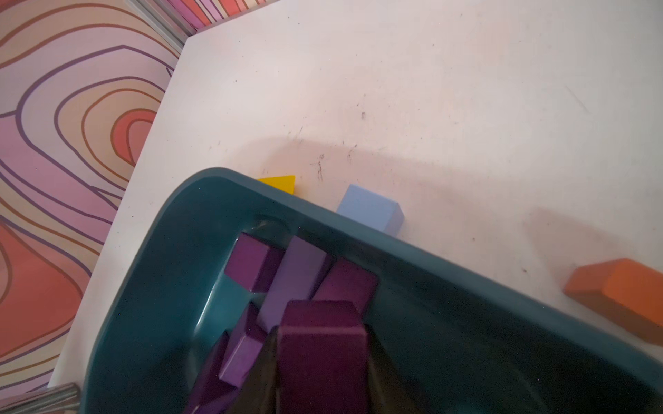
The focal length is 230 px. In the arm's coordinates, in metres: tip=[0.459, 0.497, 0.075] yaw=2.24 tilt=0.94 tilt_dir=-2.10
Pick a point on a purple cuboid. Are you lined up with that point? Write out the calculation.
Purple cuboid: pixel (323, 339)
Spot straight below the gripper: (364, 328)
Error right in the image ≈ 0.013 m, after correcting for the viewing angle (in raw pixels, the point is left of the landing spot)
Error up in the image ≈ 0.002 m
Image right, in the arm's axes = (cos(yaw), sin(yaw)) = (cos(2.24), sin(2.24)) = (-0.620, 0.784)
Image up, in the arm's axes = (-sin(yaw), cos(yaw)) = (-0.784, -0.620)
Move = error right × image right + error up × image up = 0.013 × (-0.620, 0.784) + 0.002 × (-0.784, -0.620) = (-0.010, 0.009) m
Target = tip + move = (0.459, 0.497) + (-0.010, 0.009) = (0.449, 0.506) m
Length of the move = √((-0.010)² + 0.009²) = 0.013 m
Lined up (within 0.02 m)? 0.013 < 0.02, so yes
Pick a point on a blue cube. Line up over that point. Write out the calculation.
Blue cube: pixel (364, 206)
Spot straight below the gripper: (364, 328)
Error right in the image ≈ 0.014 m
Error up in the image ≈ 0.063 m
Image right, in the arm's axes = (cos(yaw), sin(yaw)) = (cos(2.24), sin(2.24)) = (-0.620, 0.784)
Image up, in the arm's axes = (-sin(yaw), cos(yaw)) = (-0.784, -0.620)
Move = error right × image right + error up × image up = 0.014 × (-0.620, 0.784) + 0.063 × (-0.784, -0.620) = (-0.058, -0.028) m
Target = tip + move = (0.459, 0.497) + (-0.058, -0.028) = (0.401, 0.469) m
Length of the move = √((-0.058)² + (-0.028)²) = 0.064 m
Lined up before moving (within 0.02 m)? 0.064 ≥ 0.02, so no
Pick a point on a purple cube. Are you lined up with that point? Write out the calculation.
Purple cube: pixel (348, 283)
Spot straight below the gripper: (364, 328)
Error right in the image ≈ -0.003 m
Error up in the image ≈ 0.023 m
Image right, in the arm's axes = (cos(yaw), sin(yaw)) = (cos(2.24), sin(2.24)) = (-0.620, 0.784)
Image up, in the arm's axes = (-sin(yaw), cos(yaw)) = (-0.784, -0.620)
Move = error right × image right + error up × image up = -0.003 × (-0.620, 0.784) + 0.023 × (-0.784, -0.620) = (-0.016, -0.017) m
Target = tip + move = (0.459, 0.497) + (-0.016, -0.017) = (0.443, 0.480) m
Length of the move = √((-0.016)² + (-0.017)²) = 0.023 m
Lined up (within 0.02 m)? 0.023 ≥ 0.02, so no
